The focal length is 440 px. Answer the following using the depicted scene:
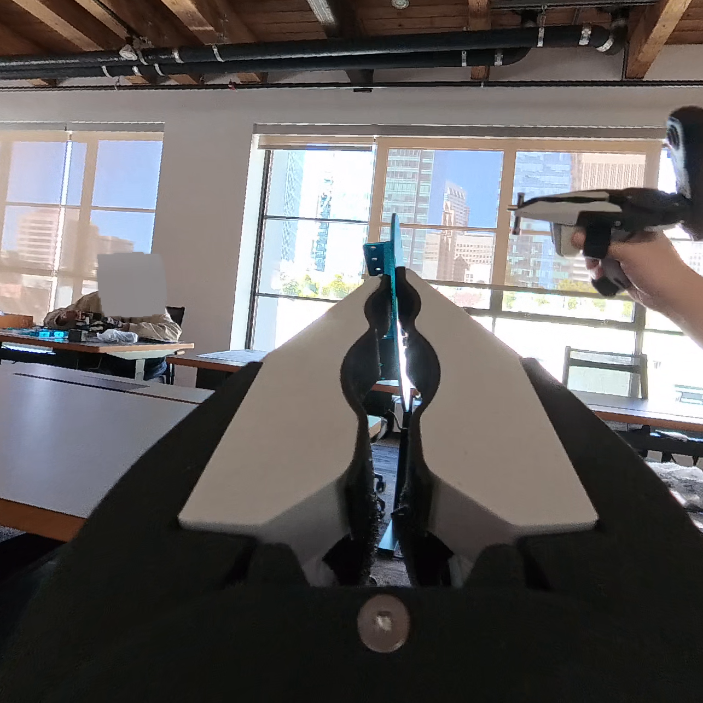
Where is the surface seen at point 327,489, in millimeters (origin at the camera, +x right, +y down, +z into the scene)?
(-3, 21, 72)

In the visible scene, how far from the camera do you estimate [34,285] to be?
5156mm

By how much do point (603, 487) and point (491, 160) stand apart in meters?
4.351

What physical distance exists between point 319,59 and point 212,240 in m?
1.922

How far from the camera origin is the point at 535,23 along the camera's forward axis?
9.414 feet

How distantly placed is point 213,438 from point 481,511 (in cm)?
4.7

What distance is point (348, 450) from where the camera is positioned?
77 millimetres

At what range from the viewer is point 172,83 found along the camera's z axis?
4.350m

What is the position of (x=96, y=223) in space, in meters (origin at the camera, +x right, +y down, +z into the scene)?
(-2.660, -1.380, 4.877)

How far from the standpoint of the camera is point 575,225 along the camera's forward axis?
0.410m

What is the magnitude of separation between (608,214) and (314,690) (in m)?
0.452

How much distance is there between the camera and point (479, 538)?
0.068 meters

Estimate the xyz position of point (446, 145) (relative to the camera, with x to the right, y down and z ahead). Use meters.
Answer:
(0.894, -1.923, 3.871)

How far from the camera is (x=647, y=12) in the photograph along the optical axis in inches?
106.07

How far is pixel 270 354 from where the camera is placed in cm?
10.0

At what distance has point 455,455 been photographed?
0.244ft
